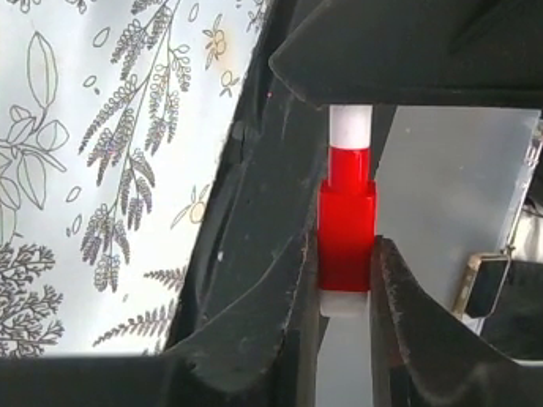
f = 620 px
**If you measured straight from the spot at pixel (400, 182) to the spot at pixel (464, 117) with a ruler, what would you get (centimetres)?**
10.5 centimetres

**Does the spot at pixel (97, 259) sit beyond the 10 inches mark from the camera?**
no

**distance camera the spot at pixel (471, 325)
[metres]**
0.660 metres

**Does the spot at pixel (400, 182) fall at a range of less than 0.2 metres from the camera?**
no

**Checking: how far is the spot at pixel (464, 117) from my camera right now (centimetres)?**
46.0 centimetres

